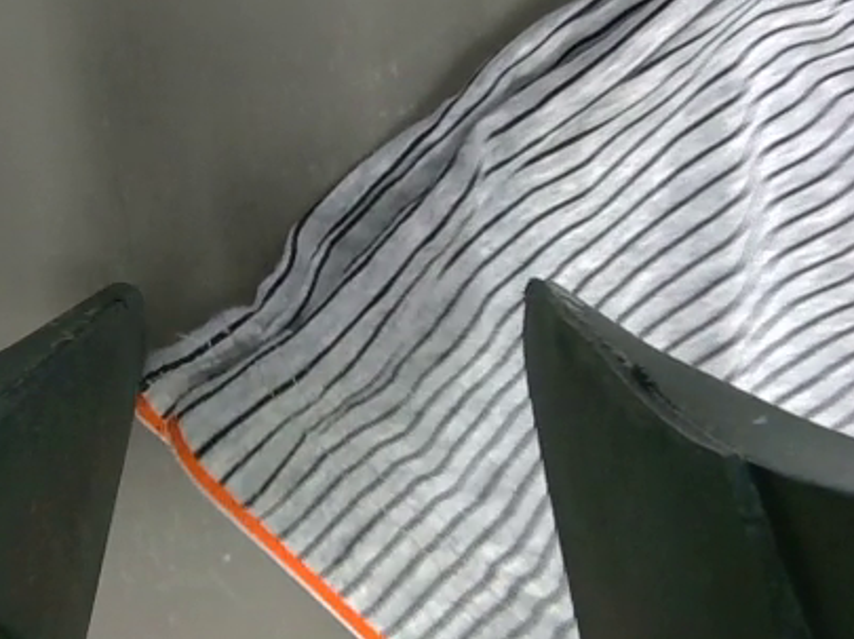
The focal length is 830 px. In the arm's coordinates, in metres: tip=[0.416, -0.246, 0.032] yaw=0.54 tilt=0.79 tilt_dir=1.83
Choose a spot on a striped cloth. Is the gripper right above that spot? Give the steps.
Striped cloth: pixel (732, 144)
Spot straight below the gripper: (311, 286)
Error right in the picture: about 0.095 m
Error up in the picture: about 0.027 m
Picture right, in the arm's axes = (cos(yaw), sin(yaw)) = (cos(0.54), sin(0.54)) = (0.858, 0.514)
Picture up, in the arm's axes = (-sin(yaw), cos(yaw)) = (-0.514, 0.858)
Move = error right * picture right + error up * picture up = 0.095 * (0.858, 0.514) + 0.027 * (-0.514, 0.858) = (0.068, 0.072) m
Target = tip + move = (0.416, -0.246) + (0.068, 0.072) = (0.484, -0.174) m
Length of the move = sqrt(0.068^2 + 0.072^2) = 0.099 m
Lined up (within 0.02 m)? 0.099 >= 0.02, so no
